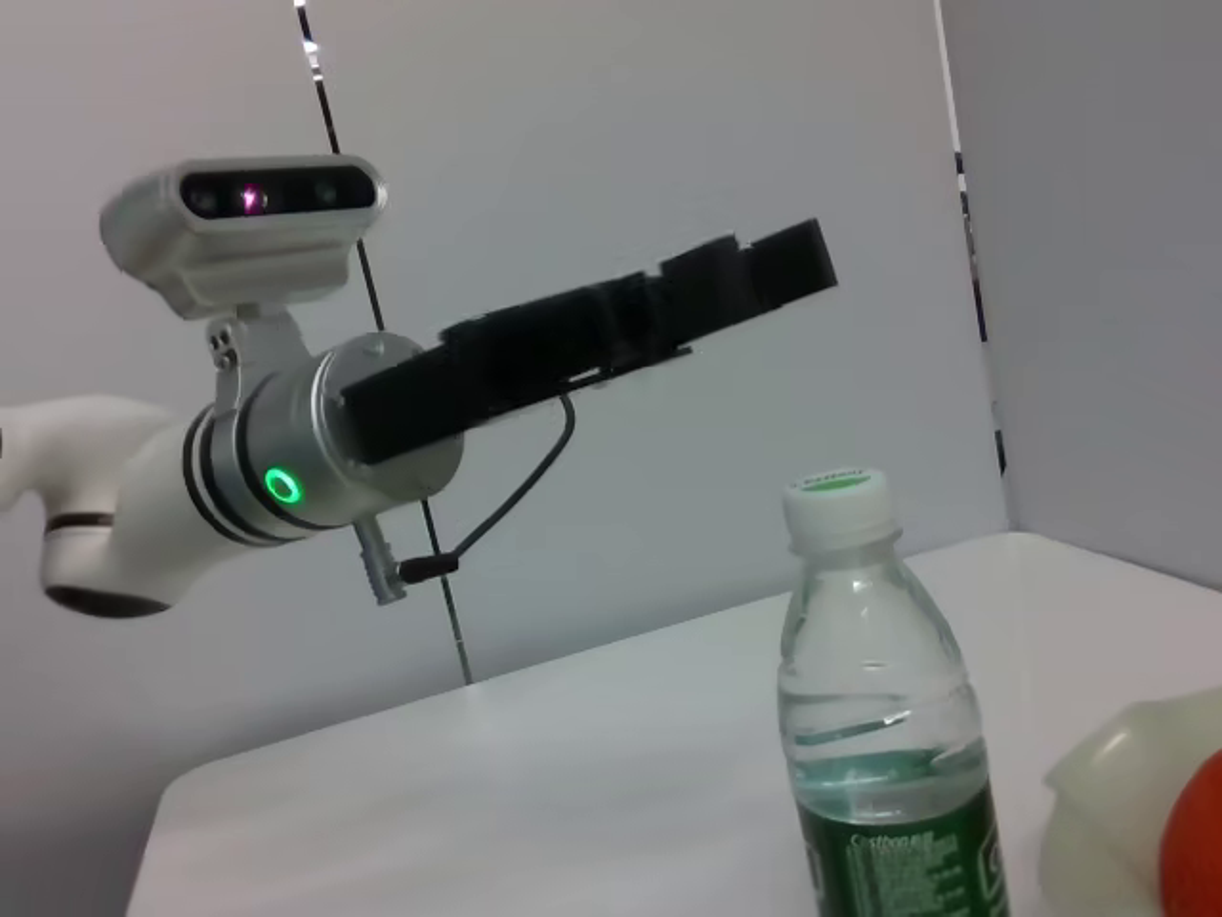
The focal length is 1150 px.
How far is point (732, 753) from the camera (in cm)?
57.7
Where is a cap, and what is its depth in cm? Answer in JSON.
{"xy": [837, 511], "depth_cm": 32.9}
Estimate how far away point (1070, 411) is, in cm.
74.0
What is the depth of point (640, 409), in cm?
76.8
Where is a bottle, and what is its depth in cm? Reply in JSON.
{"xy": [881, 715], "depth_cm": 33.5}
